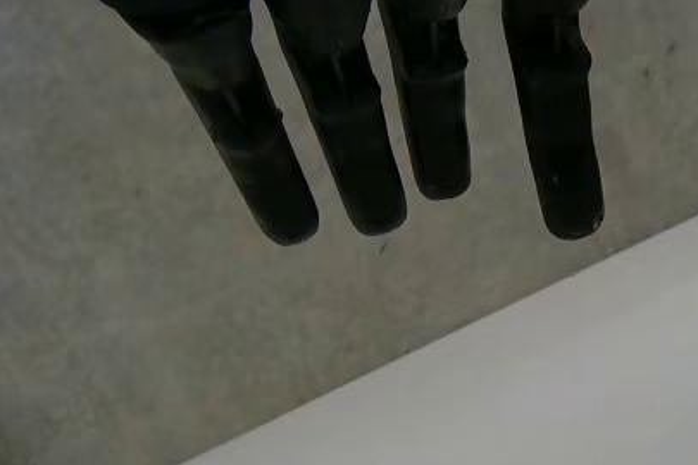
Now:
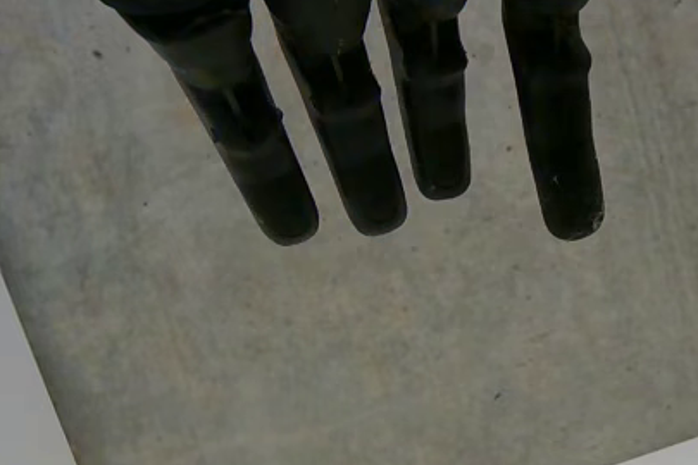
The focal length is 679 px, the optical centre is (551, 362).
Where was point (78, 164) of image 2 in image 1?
out of view
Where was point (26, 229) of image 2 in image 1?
out of view
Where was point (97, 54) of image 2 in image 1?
out of view
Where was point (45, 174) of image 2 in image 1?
out of view
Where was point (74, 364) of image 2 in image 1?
out of view
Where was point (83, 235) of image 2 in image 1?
out of view
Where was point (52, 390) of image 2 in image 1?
out of view
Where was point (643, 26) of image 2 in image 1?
out of view
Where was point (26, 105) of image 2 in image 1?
out of view
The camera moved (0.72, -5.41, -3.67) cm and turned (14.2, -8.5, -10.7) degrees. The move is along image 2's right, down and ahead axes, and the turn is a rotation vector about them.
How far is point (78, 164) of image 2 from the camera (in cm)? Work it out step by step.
Match in image 1: out of view, so can't triangulate
Estimated depth ≈ 55.0 cm
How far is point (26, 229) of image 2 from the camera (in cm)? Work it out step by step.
Match in image 1: out of view, so can't triangulate
Estimated depth ≈ 54.7 cm
